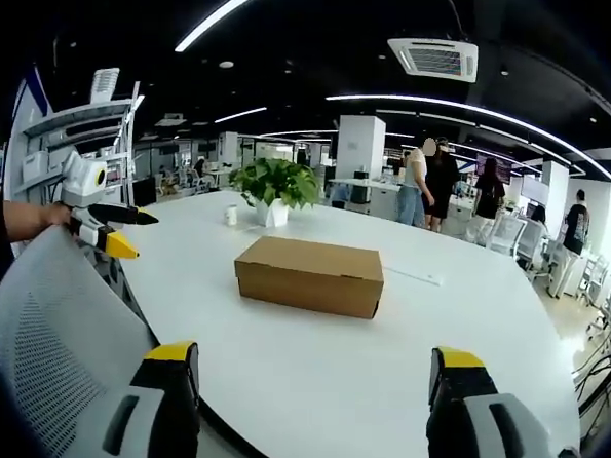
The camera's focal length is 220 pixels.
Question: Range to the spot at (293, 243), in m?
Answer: Approximately 0.523 m.

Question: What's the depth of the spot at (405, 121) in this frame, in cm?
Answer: Approximately 540.4 cm.

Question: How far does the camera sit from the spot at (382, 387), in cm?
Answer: Approximately 24.2 cm.

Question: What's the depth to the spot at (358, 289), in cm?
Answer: Approximately 38.3 cm.

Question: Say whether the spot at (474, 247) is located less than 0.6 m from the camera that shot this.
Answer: No.

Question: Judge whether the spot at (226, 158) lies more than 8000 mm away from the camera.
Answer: No.

